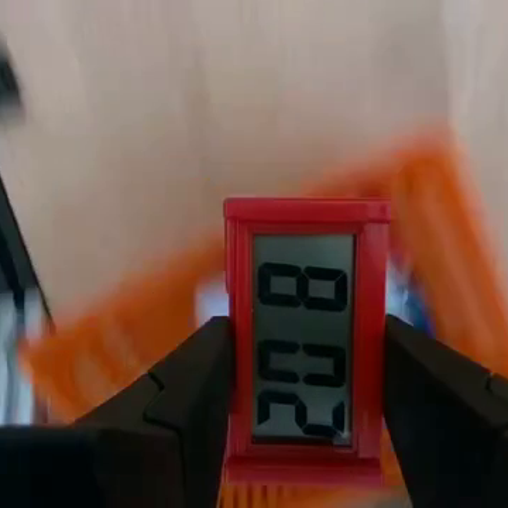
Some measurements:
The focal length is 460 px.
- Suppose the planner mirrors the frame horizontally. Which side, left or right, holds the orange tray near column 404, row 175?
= left
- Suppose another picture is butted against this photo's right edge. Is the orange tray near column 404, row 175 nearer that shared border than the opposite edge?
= yes
